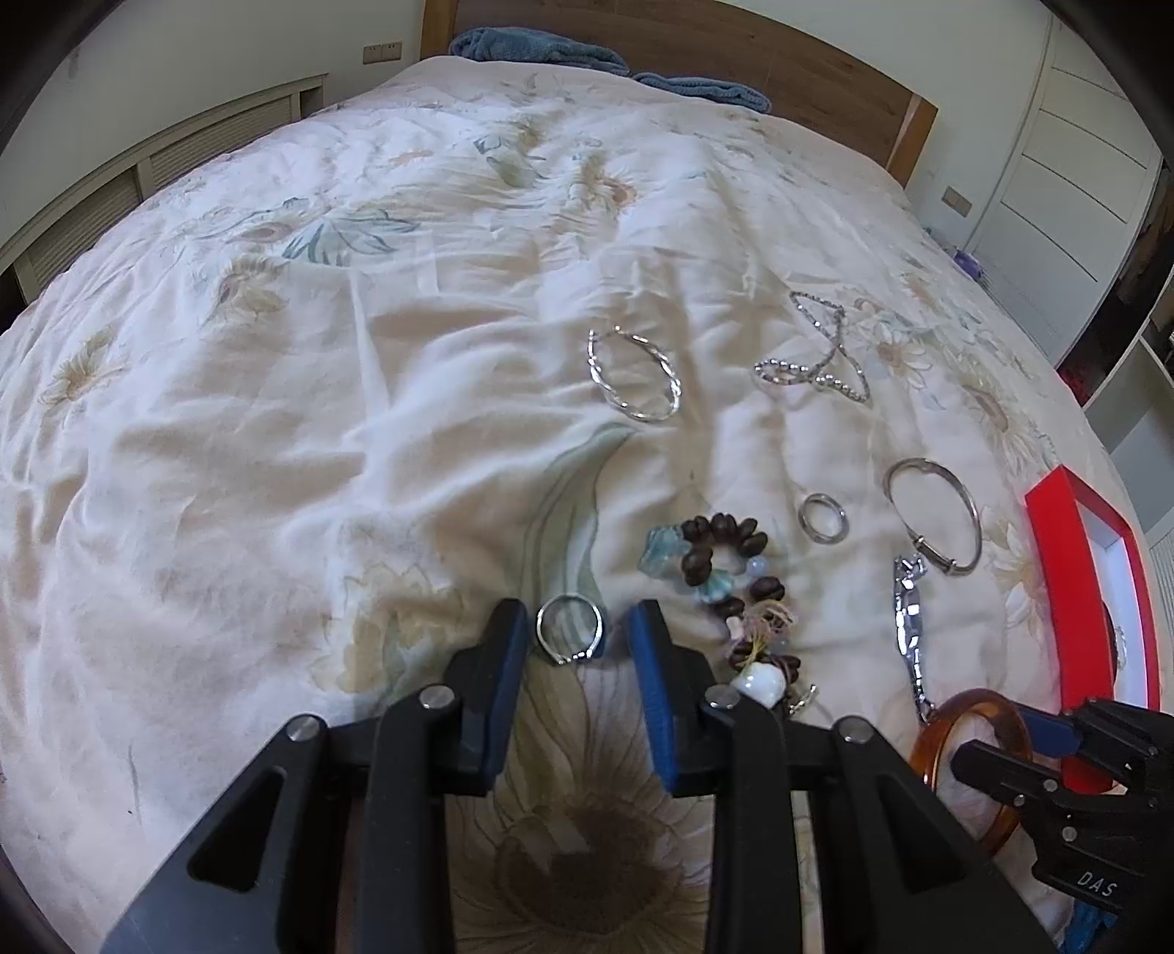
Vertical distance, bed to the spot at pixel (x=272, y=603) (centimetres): 0.0
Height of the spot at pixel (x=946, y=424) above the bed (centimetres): 2.3
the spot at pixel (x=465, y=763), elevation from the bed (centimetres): 2.7
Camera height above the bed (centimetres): 10.8
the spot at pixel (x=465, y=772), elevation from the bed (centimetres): 2.8
